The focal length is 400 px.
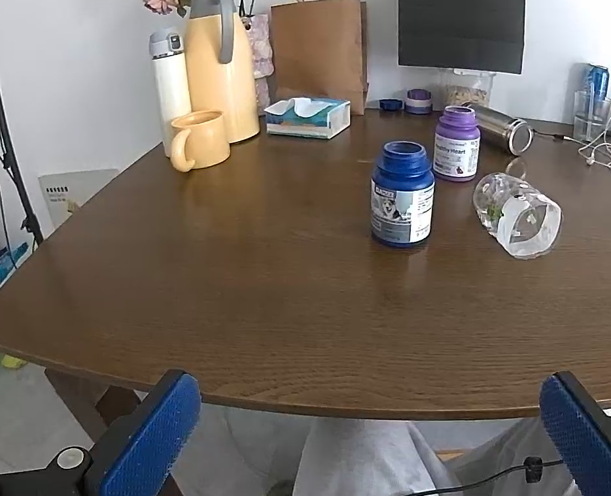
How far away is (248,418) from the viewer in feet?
3.568

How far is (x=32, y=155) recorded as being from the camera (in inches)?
46.35

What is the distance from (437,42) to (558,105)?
0.373 m

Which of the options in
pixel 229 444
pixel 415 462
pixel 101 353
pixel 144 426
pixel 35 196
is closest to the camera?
pixel 144 426

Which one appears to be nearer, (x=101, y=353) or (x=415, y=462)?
(x=101, y=353)

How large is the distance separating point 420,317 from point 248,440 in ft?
2.920

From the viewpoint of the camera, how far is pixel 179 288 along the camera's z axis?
1.254 feet

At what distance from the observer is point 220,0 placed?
1.880ft

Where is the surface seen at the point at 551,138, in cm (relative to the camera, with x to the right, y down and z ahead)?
(49.3, -23.1, 68.9)

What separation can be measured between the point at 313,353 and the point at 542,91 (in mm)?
864

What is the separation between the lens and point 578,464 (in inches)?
2.68

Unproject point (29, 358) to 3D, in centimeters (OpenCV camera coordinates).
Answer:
(-27.5, 10.2, 31.5)

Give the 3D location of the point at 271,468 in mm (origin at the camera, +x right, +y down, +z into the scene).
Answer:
(-109, 576, 946)

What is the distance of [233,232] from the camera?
0.462 m

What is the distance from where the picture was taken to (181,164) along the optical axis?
596 millimetres

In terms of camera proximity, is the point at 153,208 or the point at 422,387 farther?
the point at 153,208

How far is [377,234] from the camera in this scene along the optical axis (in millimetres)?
420

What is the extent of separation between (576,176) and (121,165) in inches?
46.87

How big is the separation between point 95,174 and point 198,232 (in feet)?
3.083

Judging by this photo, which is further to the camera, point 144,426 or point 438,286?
point 438,286

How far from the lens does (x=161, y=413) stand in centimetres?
8.7

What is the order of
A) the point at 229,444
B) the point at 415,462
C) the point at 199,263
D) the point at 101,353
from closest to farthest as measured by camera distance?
the point at 101,353, the point at 415,462, the point at 199,263, the point at 229,444

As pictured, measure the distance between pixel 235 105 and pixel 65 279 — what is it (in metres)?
0.437
